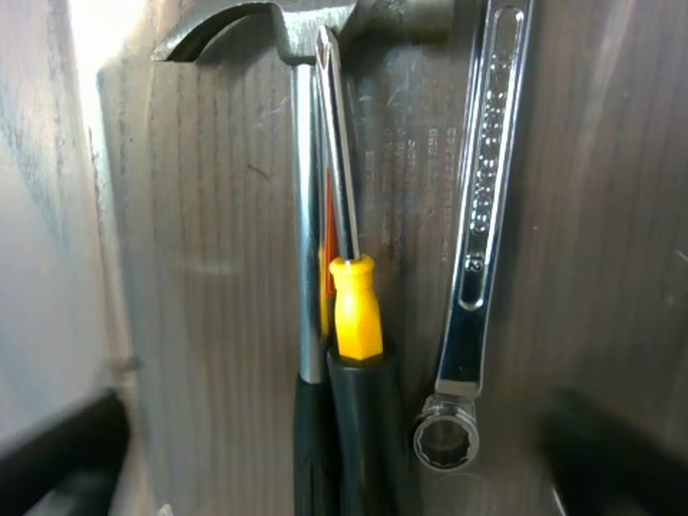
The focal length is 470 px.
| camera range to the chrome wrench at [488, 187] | 11.8 centimetres. |
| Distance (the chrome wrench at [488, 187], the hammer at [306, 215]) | 4.6 centimetres. |
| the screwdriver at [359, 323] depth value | 11.2 centimetres. |
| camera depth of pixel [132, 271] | 13.8 centimetres. |
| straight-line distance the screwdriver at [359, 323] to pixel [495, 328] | 4.3 centimetres. |
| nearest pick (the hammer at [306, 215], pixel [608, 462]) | Pixel [608, 462]. |
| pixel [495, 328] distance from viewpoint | 13.0 centimetres. |
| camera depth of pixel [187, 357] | 14.4 centimetres. |
